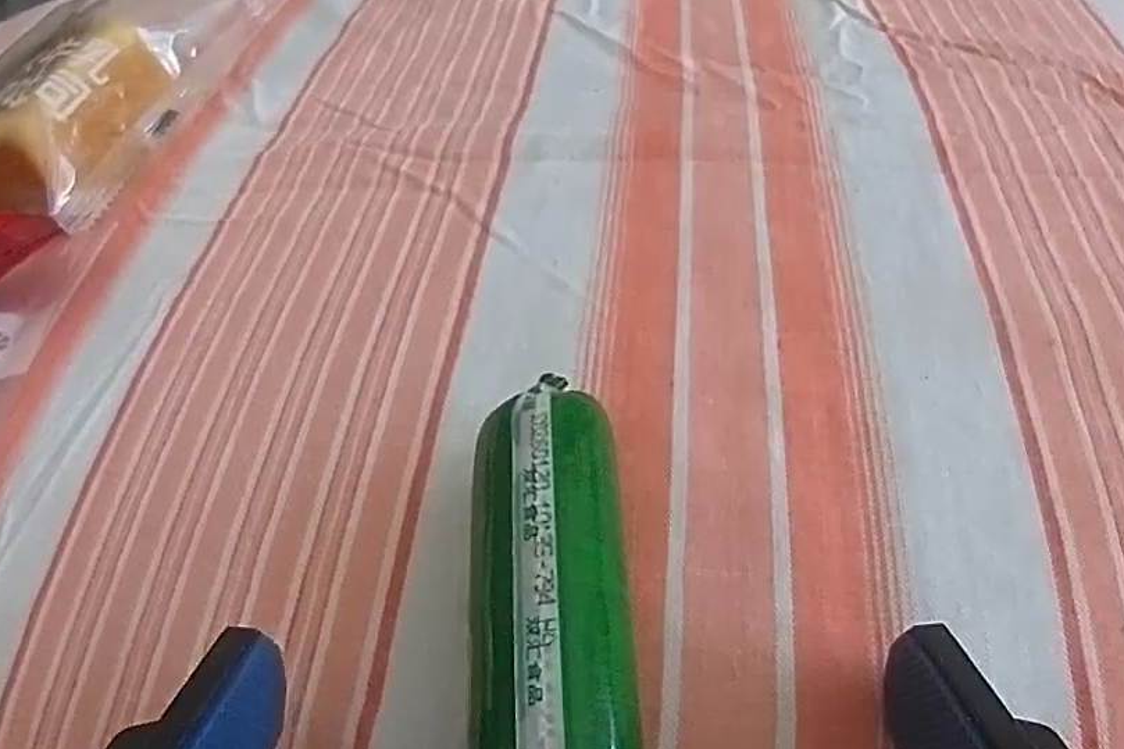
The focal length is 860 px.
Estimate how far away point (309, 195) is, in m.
0.224
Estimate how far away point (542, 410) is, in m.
0.132
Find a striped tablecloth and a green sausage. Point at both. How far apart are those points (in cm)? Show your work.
Striped tablecloth: at (1073, 267), depth ≈ 16.2 cm
Green sausage: at (562, 712), depth ≈ 10.2 cm
Difference in the image plane ≈ 12.9 cm
Depth difference = 16.2 − 10.2 = 6.0 cm
Total distance = √(difference in the image plane² + depth difference²) = √(12.9² + 6.0²) = 14.2 cm
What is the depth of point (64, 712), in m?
0.134
